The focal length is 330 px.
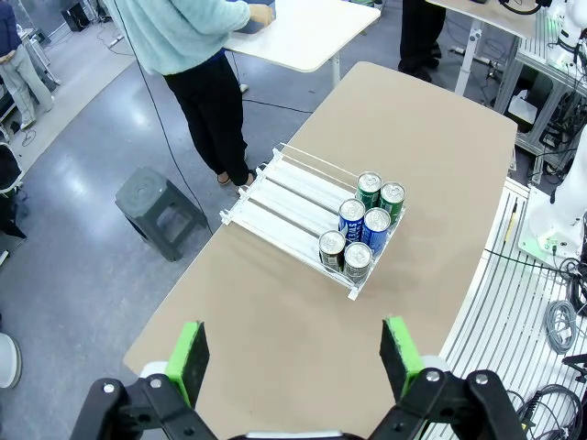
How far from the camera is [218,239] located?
2.615 feet

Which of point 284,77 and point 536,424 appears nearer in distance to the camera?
point 536,424

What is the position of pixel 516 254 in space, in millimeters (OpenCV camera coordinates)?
(654, 93, 817)

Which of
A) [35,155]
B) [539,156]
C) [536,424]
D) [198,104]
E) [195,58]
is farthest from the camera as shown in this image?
[35,155]

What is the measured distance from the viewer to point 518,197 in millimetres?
902

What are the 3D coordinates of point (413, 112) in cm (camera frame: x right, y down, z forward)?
(35.9, -33.5, 92.0)

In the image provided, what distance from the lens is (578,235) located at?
2.329 feet

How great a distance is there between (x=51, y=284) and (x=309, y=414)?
6.773ft

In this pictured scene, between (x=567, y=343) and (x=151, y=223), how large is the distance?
67.98 inches

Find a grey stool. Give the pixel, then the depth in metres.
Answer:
[157,206], 1.497 metres

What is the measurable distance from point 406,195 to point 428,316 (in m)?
0.305

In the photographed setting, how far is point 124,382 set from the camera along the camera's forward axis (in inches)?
57.96

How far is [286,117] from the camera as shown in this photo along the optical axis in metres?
2.213

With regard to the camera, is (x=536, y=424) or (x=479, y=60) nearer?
(x=536, y=424)

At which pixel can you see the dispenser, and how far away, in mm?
[280,197], 827 mm

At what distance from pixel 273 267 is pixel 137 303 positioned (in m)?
1.312

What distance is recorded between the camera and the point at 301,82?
93.07 inches

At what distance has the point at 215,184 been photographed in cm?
201.2

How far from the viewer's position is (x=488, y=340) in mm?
721
